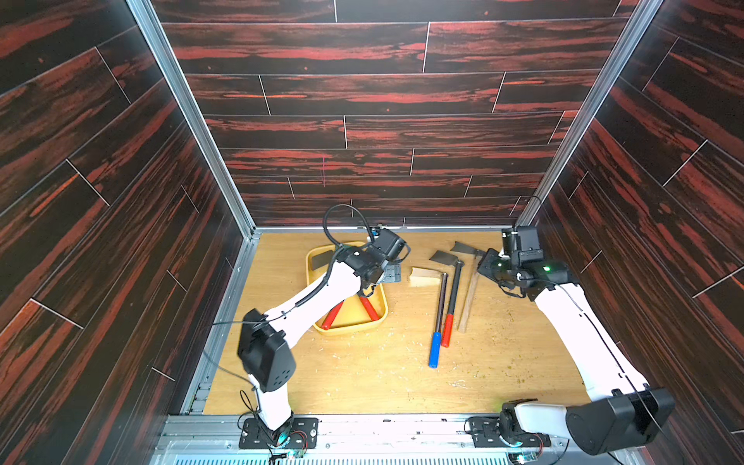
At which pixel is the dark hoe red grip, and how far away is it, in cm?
(446, 257), 110.2 cm
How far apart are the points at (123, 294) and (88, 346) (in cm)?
12.2
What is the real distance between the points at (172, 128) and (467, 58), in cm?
82.9
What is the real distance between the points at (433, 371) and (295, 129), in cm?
86.5
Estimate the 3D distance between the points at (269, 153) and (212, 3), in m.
0.388
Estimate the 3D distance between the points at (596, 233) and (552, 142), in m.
0.339
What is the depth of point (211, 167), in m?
0.987
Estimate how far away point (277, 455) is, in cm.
71.8
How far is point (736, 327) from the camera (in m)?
0.523
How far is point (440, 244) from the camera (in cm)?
116.6
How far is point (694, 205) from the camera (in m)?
0.583
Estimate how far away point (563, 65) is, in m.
0.776
